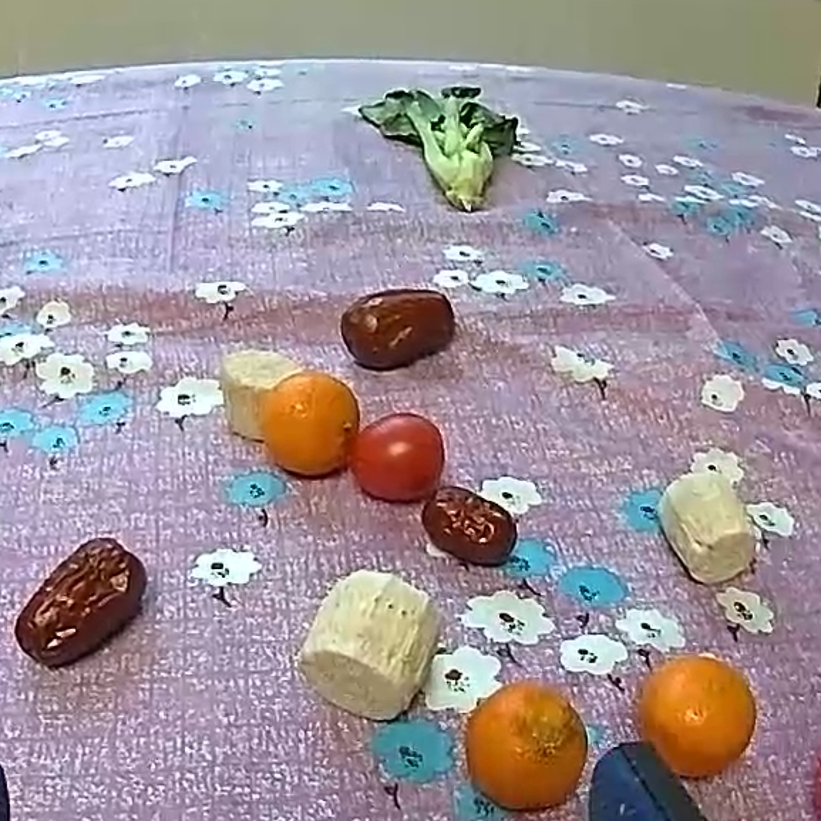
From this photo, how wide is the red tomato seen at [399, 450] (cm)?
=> That'd be about 3.1cm.
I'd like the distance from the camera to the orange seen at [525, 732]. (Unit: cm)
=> Around 20.8cm.
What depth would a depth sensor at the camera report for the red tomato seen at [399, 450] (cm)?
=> That's 29.3cm.
